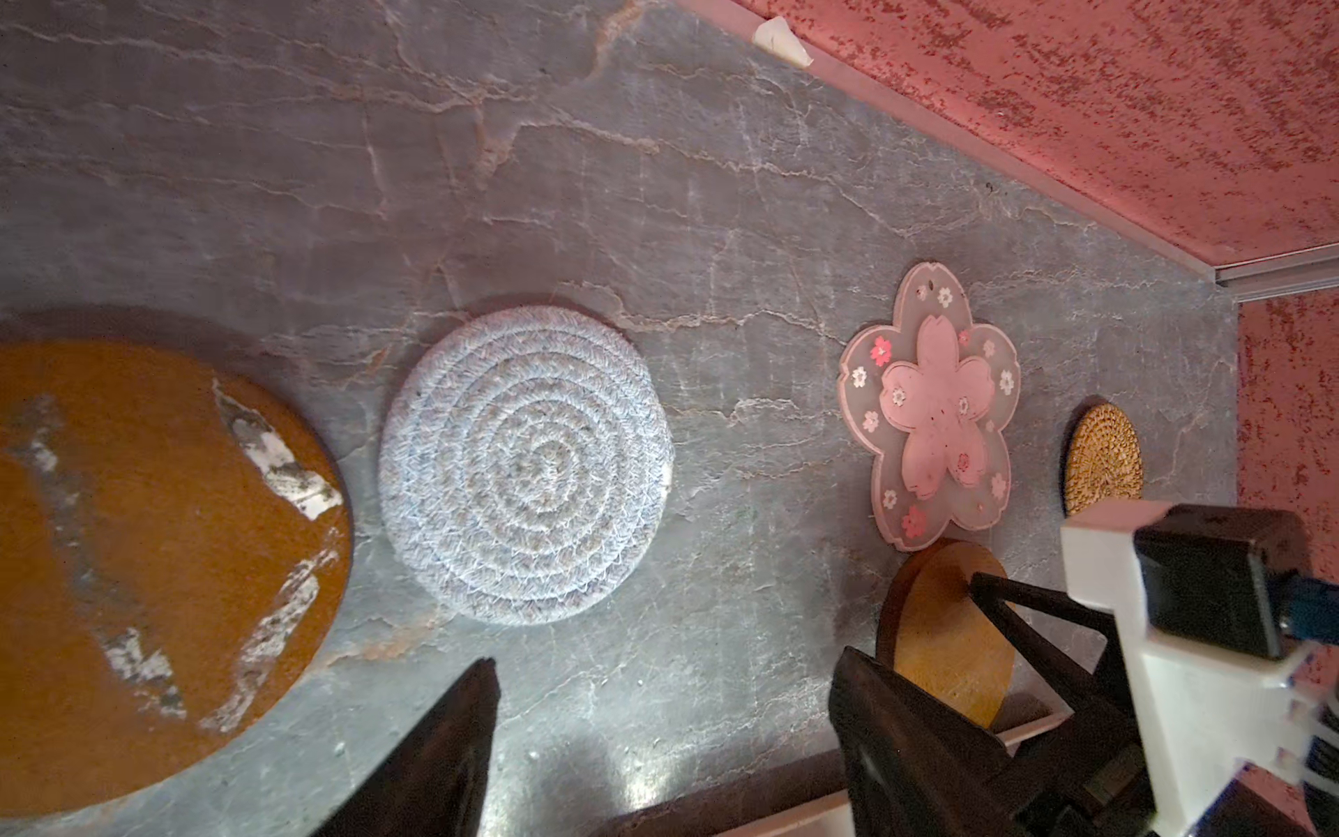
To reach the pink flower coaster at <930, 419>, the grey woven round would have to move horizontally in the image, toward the right.
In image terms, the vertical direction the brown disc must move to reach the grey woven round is up.
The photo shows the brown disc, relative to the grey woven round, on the right.
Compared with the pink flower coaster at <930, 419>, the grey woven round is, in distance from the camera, closer.
